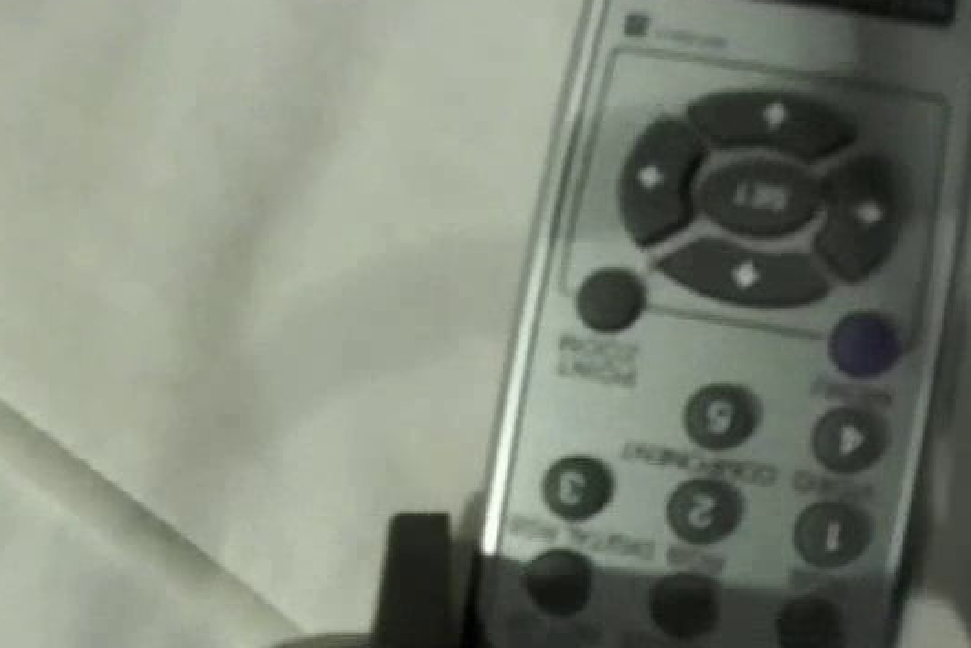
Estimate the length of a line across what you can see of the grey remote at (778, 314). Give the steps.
Actual size ≈ 4.5 cm
Edge pixels: (528, 272), (943, 342)
Apparent size = √((943 - 528)² + (342 - 272)²) = 421 px
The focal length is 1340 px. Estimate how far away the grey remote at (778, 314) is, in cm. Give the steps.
Distance = focal length × actual size / apparent size = 1340 × 4.5 / 421 = 14.3 cm
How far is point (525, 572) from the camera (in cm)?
15.0
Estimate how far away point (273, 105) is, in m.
0.177
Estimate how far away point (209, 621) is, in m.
0.181
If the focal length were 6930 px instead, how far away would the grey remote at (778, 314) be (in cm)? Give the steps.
Distance = focal length × actual size / apparent size = 6930 × 4.5 / 421 = 74.1 cm
